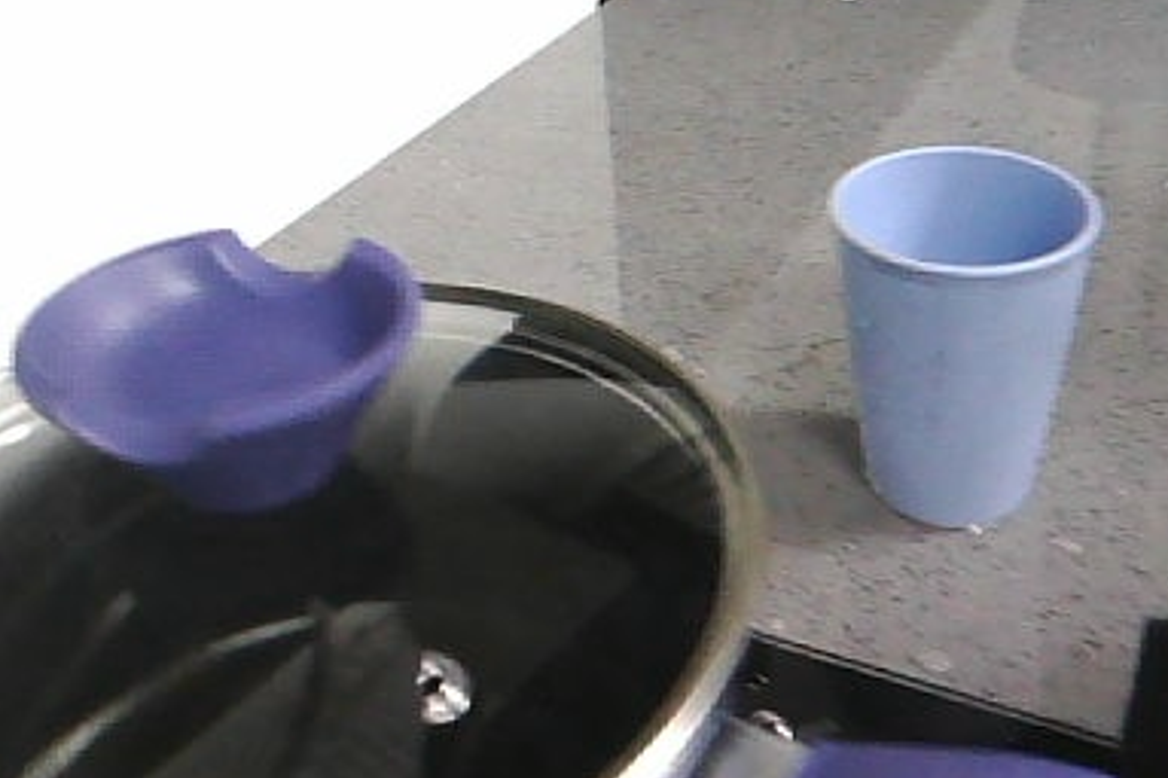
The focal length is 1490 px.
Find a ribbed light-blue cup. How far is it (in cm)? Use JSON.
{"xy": [965, 242], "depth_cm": 50.5}
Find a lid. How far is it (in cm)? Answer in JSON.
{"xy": [28, 623], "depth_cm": 26.4}
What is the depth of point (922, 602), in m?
0.46
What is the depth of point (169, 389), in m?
0.24
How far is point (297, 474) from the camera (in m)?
0.24
